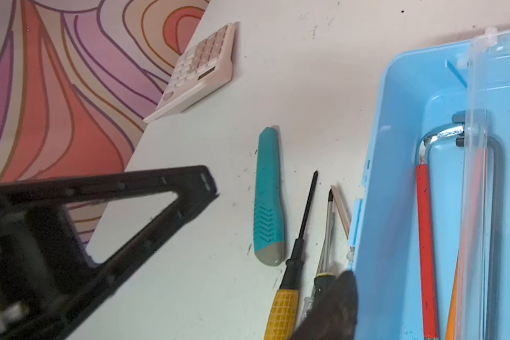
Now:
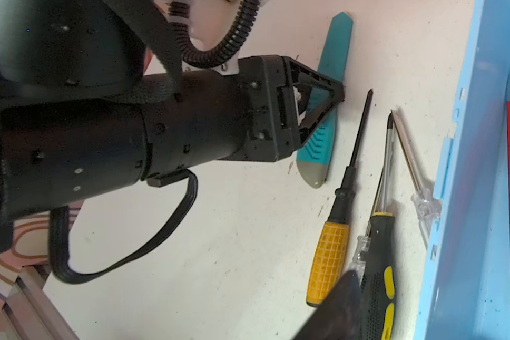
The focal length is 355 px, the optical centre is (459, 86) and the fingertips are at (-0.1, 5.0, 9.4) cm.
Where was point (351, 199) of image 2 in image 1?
[300, 267]
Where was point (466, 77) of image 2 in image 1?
[371, 152]
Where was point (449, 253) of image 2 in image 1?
[373, 291]
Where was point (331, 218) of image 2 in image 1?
[282, 286]
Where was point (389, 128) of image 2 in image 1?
[330, 201]
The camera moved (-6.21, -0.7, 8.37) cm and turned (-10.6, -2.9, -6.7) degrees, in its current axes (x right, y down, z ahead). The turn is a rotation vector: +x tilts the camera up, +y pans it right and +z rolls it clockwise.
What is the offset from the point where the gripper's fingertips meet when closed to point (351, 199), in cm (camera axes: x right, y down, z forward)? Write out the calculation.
In image 1: (300, 267)
Lens distortion: small
With the camera's turn undone = (300, 267) rotated by (10.6, 2.9, 6.7) degrees = (316, 171)
Disparity in x = 316 − 351 = -35 px
Pixels from centre = 316 − 459 = -143 px
Depth = (focal length × move right − pixels from centre × move ahead) / disparity = (355 × (-6.21) − (-143) × 8.37) / (-35) = (-2204.55 − (-1196.91)) / (-35) = -1007.64 / (-35) = 28.8 cm
Right of the camera ≈ -8.8 cm
Down from the camera ≈ 8.6 cm
From the fingertips = (right, down, depth) − fingertips = (-8.8, 8.6, 28.8) − (-0.1, 5.0, 9.4) = (-8.7, 3.6, 19.4) cm
Between the fingers? no
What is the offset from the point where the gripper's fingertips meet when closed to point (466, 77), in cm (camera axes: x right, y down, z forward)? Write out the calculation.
In image 1: (371, 152)
Lens distortion: small
With the camera's turn undone = (371, 152) rotated by (10.6, 2.9, 6.7) degrees = (388, 76)
Disparity in x = 388 − 466 = -78 px
Pixels from centre = 388 − 459 = -71 px
Depth = (focal length × move right − pixels from centre × move ahead) / disparity = (355 × (-6.21) − (-71) × 8.37) / (-78) = (-2204.55 − (-594.27)) / (-78) = -1610.28 / (-78) = 20.6 cm
Right of the camera = (x − centre x) × depth / focal length = (466 − 459) × 20.6 / 355 = 0.4 cm
Down from the camera = (y − centre y) × depth / focal length = (77 − 86) × 20.6 / 355 = -0.5 cm
From the fingertips = (right, down, depth) − fingertips = (0.4, -0.5, 20.6) − (-0.1, 5.0, 9.4) = (0.5, -5.5, 11.2) cm
Between the fingers? no
